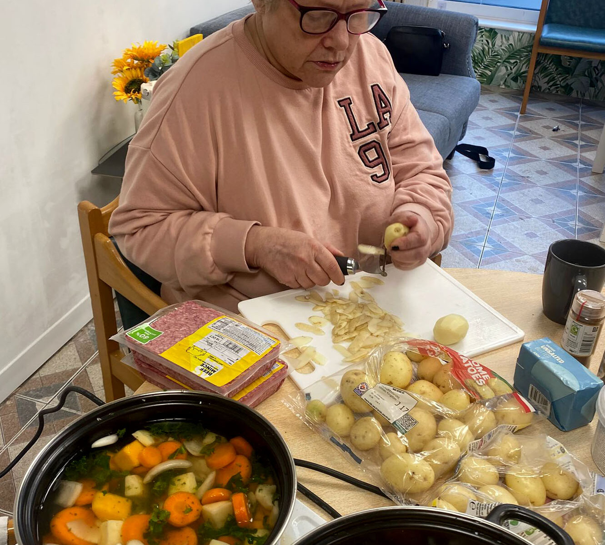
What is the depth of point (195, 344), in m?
0.865
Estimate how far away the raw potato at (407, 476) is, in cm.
72.0
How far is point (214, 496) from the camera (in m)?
0.666
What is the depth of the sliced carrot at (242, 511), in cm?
64.4
